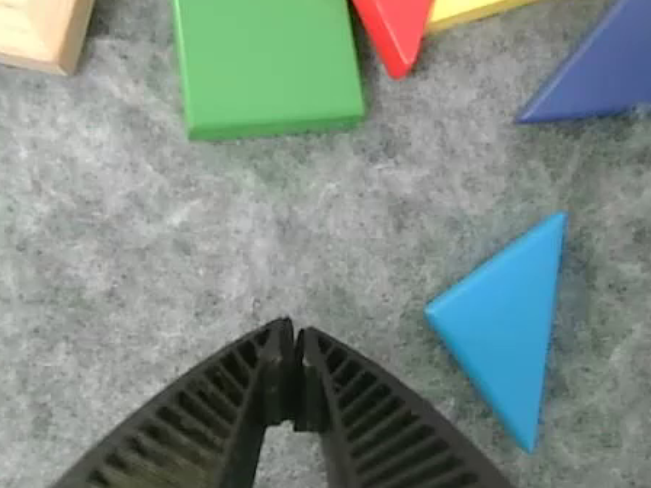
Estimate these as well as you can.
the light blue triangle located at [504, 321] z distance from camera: 12.9 centimeters
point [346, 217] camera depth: 13.8 centimeters
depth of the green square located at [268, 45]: 13.0 centimeters
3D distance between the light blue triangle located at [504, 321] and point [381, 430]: 4.2 centimeters
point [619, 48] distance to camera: 13.2 centimeters
